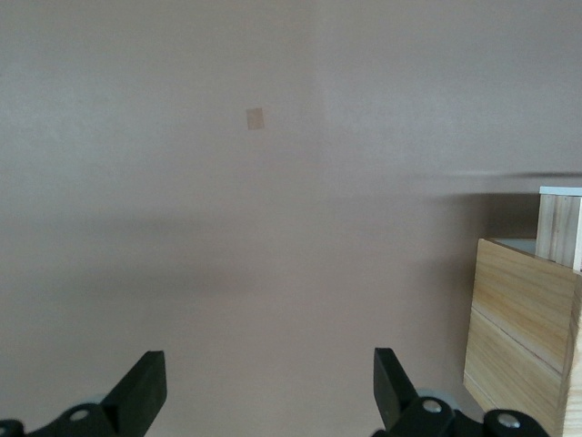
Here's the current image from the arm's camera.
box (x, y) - (523, 319)
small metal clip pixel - no small metal clip in view
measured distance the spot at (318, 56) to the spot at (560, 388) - 51.0cm
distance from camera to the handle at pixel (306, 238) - handle not found
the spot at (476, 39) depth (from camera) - 51.1cm
